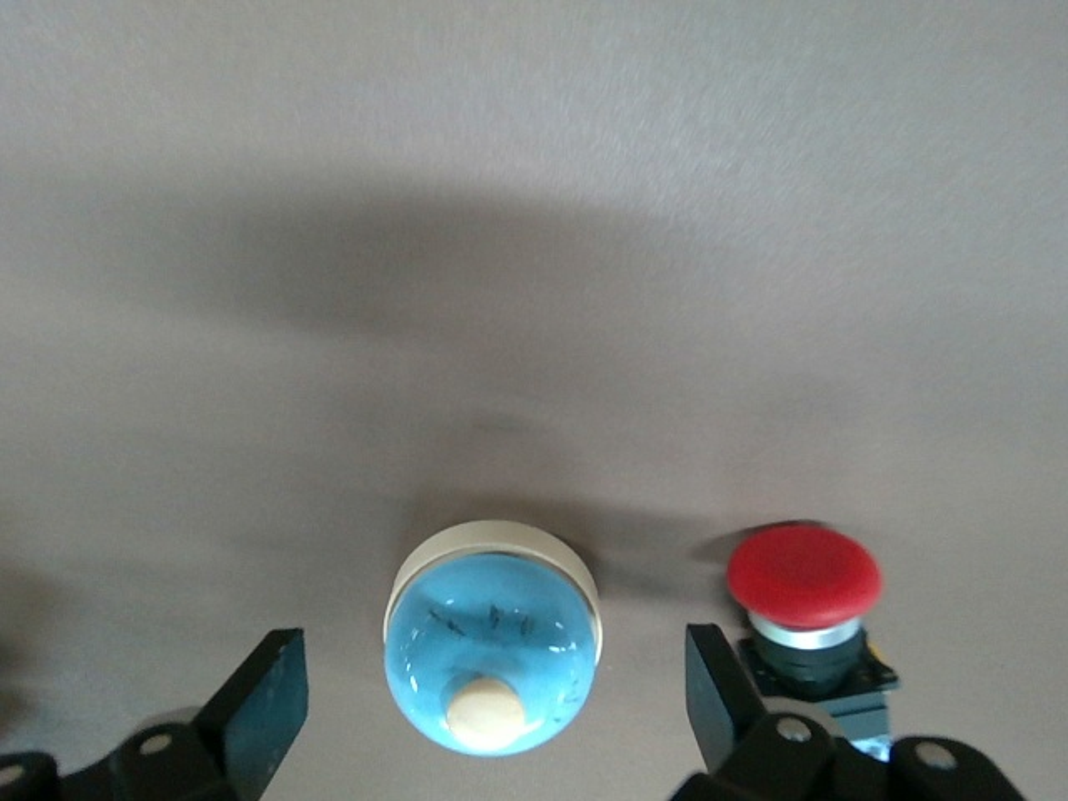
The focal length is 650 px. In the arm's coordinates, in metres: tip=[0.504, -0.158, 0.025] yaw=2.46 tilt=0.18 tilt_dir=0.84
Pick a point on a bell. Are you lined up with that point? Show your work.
Bell: pixel (494, 658)
Spot straight below the gripper: (495, 638)
Error right in the picture ~ 0.000 m
Error up in the picture ~ -0.001 m
Picture right, in the arm's axes = (cos(yaw), sin(yaw)) = (cos(2.46), sin(2.46)) = (-0.777, 0.630)
Picture up, in the arm's axes = (-sin(yaw), cos(yaw)) = (-0.630, -0.777)
Move = error right * picture right + error up * picture up = 0.000 * (-0.777, 0.630) + (-0.001) * (-0.630, -0.777) = (0.001, 0.001) m
Goal = tip + move = (0.504, -0.158) + (0.001, 0.001) = (0.505, -0.157) m
Length of the move = sqrt(0.001**2 + 0.001**2) = 0.001 m
Lined up (within 0.02 m)? 0.001 < 0.02, so yes
